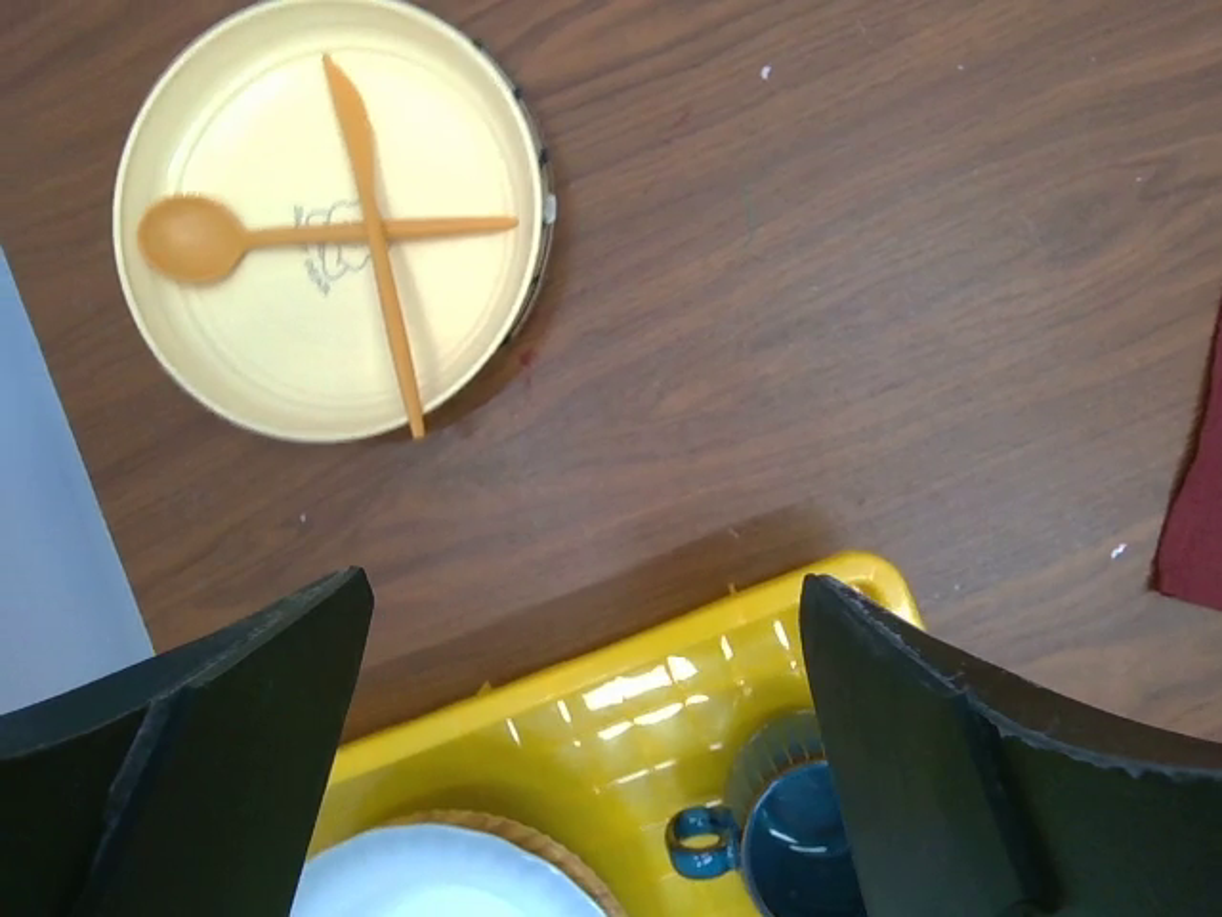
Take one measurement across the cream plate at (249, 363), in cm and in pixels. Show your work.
Physical size ~ 20.4 cm
Opposite edges: (170, 373), (486, 56)
Size in the image = sqrt((486 - 170)**2 + (373 - 56)**2) = 448 px
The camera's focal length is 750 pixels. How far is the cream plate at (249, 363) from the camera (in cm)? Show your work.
Distance = focal length * physical size / size in the image = 750 * 20.4 / 448 = 34.2 cm
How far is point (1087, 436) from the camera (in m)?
0.335
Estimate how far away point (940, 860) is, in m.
0.084
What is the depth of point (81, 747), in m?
0.069
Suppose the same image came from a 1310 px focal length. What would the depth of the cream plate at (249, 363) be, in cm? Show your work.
Distance = focal length * physical size / size in the image = 1310 * 20.4 / 448 = 59.7 cm
